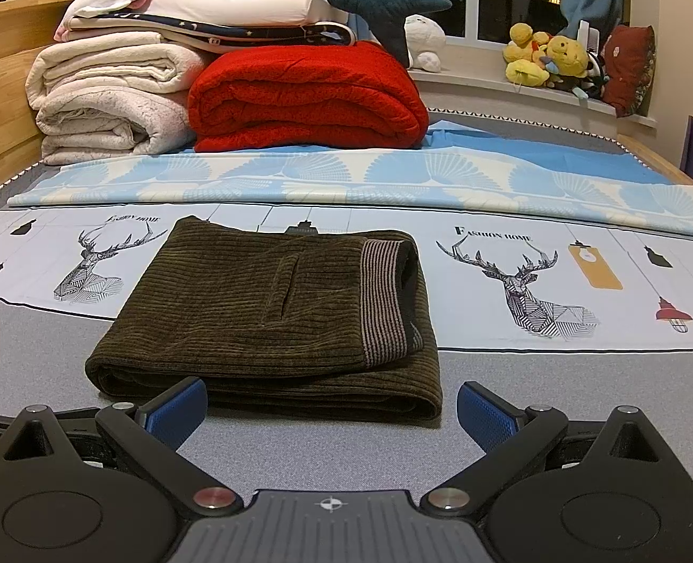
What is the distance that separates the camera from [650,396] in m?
0.315

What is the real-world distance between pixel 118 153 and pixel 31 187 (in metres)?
0.281

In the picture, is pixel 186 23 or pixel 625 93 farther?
pixel 625 93

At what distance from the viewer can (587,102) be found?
114.6 centimetres

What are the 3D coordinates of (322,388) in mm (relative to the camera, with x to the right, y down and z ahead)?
(-18, 82, 297)

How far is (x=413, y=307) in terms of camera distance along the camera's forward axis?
0.360 meters

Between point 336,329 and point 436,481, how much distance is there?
0.483 feet

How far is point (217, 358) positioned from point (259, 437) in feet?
0.241

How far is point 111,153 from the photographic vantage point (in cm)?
89.6

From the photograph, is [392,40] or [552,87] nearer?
[392,40]

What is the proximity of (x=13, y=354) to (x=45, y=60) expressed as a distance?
39.73 inches

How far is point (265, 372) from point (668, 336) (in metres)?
0.492

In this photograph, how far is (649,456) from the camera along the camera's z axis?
6.2cm

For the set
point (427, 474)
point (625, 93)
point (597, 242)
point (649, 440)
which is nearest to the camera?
point (649, 440)

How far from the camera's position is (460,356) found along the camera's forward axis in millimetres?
382

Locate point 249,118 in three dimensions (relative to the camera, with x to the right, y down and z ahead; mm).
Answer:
(-228, -386, 864)

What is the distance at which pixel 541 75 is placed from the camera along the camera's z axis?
3.770 ft

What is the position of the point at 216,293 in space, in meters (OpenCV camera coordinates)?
(-0.132, 0.012, 0.390)

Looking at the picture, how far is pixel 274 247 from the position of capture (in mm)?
436

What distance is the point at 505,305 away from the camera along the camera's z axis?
17.67 inches

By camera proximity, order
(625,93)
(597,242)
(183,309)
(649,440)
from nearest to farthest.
(649,440)
(183,309)
(597,242)
(625,93)

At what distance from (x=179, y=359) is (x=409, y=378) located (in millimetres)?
188

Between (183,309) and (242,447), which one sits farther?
(183,309)
